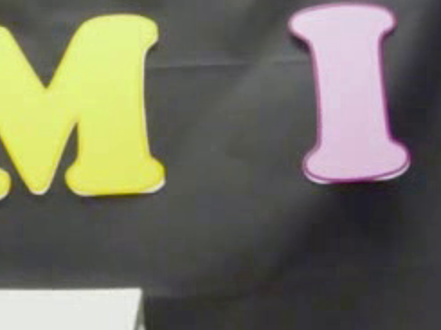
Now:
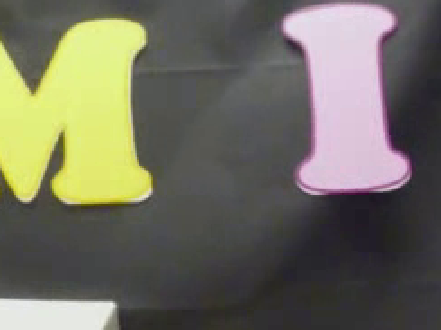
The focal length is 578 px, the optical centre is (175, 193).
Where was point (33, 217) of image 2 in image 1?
[45, 209]
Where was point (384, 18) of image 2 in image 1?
[384, 18]
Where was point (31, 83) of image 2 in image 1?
[43, 77]
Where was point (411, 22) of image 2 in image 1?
[408, 22]
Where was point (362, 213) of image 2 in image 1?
[363, 201]
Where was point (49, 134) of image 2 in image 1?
[62, 127]
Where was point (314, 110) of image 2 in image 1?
[319, 104]
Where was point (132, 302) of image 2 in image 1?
[152, 289]
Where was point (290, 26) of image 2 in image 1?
[297, 24]
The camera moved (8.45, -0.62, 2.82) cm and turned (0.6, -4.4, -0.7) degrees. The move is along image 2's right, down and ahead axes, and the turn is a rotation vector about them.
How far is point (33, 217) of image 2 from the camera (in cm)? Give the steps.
Same point in image 1: (45, 209)
Lens distortion: small
With the camera's turn undone = (45, 209) rotated by (-0.6, 4.4, 0.7) degrees = (91, 213)
Shift in x = 91 − 33 = 58 px
Pixels from centre = 91 − 175 = -84 px
Depth = (focal length × move right − pixels from centre × move ahead) / shift = (578 × 8.45 − (-84) × 2.82) / 58 = (4884.1 − (-236.88)) / 58 = 5120.98 / 58 = 88.3 cm
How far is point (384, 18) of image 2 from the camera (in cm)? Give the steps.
Same point in image 1: (384, 18)
Lens distortion: too large to triangulate
Estimated depth ≈ 76.8 cm
